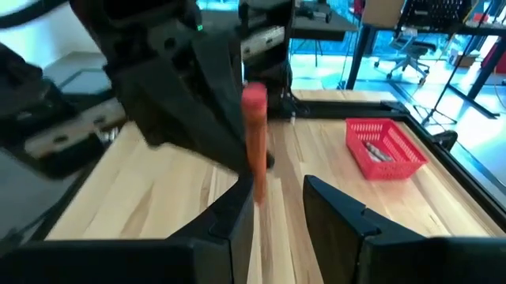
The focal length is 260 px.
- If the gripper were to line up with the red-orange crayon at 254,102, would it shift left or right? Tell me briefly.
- Left!
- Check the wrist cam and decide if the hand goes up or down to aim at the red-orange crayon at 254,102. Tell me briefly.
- Shift up, then it points at the red-orange crayon at 254,102.
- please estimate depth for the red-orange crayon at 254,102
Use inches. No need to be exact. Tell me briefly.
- The depth is 4in.
